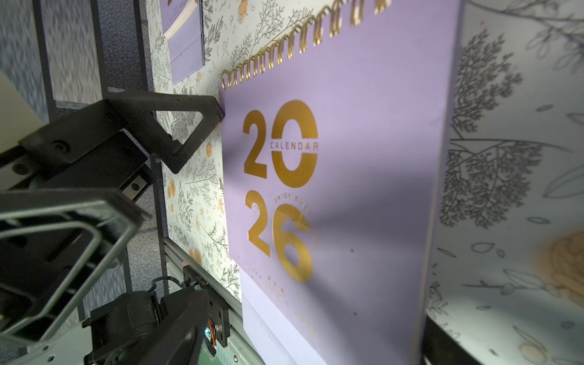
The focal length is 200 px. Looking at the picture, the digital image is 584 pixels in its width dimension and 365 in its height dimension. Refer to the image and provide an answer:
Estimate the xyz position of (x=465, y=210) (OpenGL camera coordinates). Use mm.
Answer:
(85, -12, -101)

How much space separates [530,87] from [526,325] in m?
0.095

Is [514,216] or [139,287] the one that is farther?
[139,287]

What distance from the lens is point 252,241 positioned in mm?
175

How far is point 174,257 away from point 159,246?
0.110 metres

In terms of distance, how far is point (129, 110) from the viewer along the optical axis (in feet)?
0.483

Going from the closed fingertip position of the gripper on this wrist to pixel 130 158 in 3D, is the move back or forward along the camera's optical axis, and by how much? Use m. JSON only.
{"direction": "forward", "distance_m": 0.061}

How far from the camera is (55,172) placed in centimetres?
11.5

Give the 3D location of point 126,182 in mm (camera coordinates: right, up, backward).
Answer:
(-126, 1, -154)

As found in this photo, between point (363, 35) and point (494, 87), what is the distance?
0.221 ft

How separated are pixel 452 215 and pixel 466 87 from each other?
5.9cm

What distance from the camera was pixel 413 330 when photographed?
8.3 centimetres

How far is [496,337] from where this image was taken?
9.7cm

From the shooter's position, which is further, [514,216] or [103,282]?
[103,282]

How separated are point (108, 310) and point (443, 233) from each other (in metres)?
0.416

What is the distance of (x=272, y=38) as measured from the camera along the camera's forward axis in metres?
0.189

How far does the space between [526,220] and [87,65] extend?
78.9 centimetres

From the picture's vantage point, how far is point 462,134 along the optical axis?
100 mm

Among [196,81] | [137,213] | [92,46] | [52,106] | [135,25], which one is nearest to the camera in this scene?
[137,213]

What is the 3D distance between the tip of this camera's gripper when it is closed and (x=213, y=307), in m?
0.308

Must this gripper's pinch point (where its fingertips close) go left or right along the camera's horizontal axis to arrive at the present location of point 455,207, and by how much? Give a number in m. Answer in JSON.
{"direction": "right", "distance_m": 0.081}

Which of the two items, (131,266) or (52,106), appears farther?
(131,266)

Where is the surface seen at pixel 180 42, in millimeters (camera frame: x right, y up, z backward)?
(-195, 226, -348)

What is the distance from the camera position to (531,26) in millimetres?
82

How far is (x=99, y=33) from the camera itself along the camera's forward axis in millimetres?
512

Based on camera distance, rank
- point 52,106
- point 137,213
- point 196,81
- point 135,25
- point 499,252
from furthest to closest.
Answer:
point 135,25 → point 52,106 → point 196,81 → point 499,252 → point 137,213

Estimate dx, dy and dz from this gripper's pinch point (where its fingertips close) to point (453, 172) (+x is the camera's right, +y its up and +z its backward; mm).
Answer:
(80, 56, -8)
